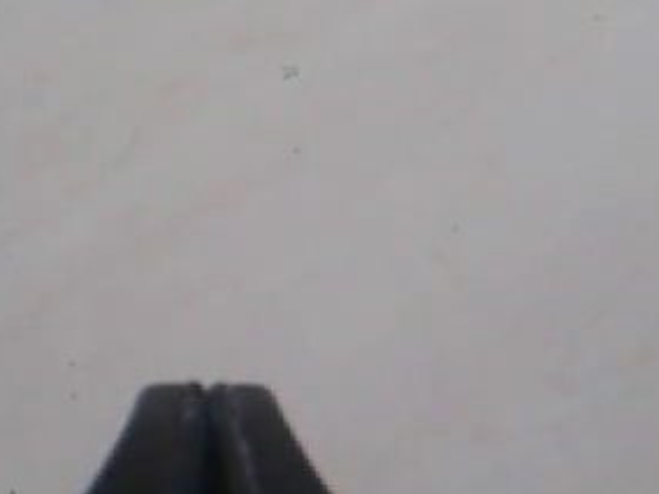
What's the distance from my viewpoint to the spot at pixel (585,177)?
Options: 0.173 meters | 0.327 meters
0.327 meters
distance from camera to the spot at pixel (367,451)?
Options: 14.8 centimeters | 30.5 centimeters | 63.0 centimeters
30.5 centimeters
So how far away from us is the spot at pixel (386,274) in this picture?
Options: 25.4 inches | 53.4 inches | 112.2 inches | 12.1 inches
12.1 inches
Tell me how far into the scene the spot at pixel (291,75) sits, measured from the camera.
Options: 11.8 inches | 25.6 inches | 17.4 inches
11.8 inches
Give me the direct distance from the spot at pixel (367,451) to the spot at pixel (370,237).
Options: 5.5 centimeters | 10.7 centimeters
5.5 centimeters
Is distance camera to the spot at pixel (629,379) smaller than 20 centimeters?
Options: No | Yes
No
